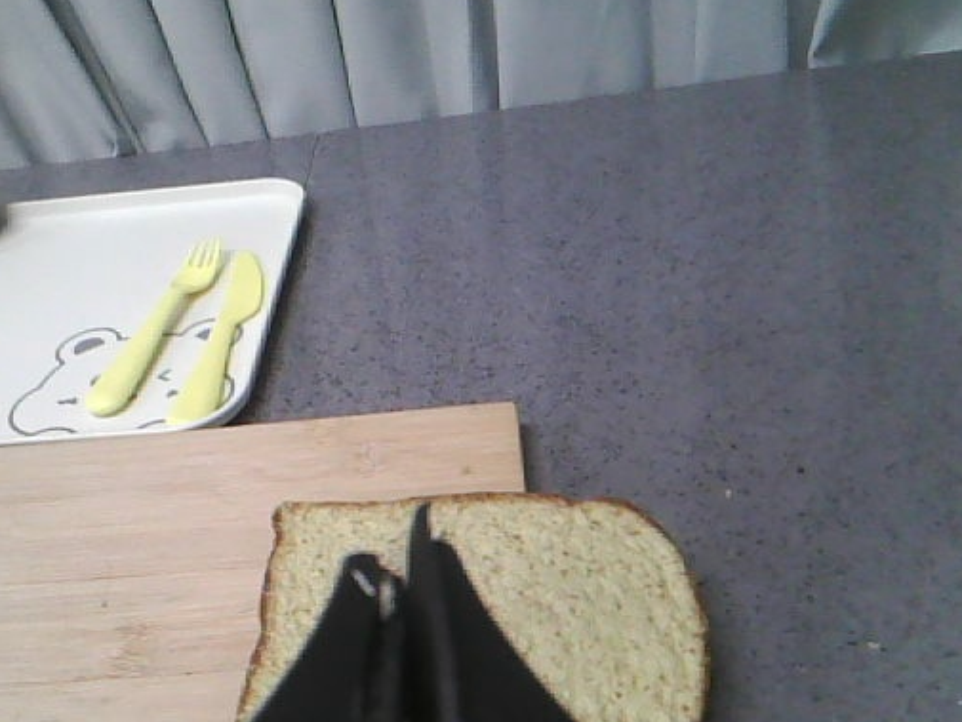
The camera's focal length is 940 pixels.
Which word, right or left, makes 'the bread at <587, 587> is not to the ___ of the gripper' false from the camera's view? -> Right.
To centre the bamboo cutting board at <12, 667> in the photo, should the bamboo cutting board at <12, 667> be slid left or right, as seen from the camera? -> Right.
